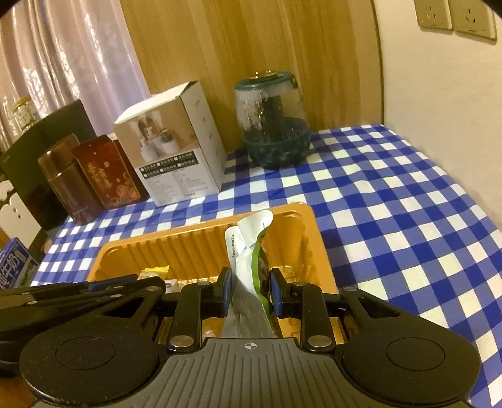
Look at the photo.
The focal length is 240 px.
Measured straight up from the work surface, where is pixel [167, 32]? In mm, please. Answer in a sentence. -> It's 305 millimeters up.
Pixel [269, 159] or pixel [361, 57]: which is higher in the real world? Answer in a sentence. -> It's pixel [361, 57].
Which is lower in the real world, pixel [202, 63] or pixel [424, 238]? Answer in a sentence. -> Pixel [424, 238] is lower.
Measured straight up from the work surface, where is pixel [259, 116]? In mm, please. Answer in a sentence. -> Its height is 106 millimeters.
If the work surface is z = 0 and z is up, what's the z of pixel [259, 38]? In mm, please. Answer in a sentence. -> Its height is 237 millimeters.
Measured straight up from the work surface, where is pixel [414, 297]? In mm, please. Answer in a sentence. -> Its height is 0 millimeters.
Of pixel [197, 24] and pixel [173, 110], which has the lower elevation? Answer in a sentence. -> It's pixel [173, 110].
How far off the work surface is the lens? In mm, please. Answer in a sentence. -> It's 224 millimeters up.
